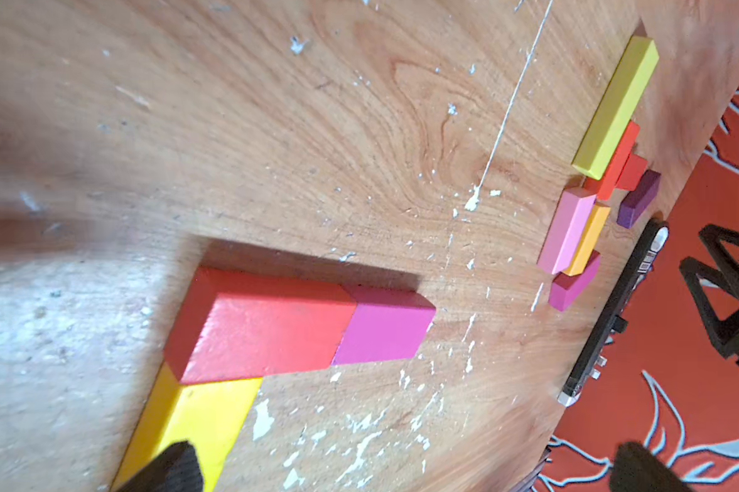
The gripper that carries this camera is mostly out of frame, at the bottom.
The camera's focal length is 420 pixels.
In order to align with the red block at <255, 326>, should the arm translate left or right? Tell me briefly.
Left, no doubt.
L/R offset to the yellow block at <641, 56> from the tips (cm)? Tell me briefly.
15.7 cm right, more or less.
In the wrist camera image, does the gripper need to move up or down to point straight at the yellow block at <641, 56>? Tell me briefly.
The answer is up.
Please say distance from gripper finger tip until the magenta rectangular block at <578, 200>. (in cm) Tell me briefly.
It measures 24.8 cm.
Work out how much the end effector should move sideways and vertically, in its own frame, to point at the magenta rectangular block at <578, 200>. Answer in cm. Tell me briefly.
Move 12.5 cm right and 3.4 cm down.
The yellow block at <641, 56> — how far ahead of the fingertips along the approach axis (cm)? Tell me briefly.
23.2 cm or so.
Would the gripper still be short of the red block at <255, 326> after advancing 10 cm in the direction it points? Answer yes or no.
no
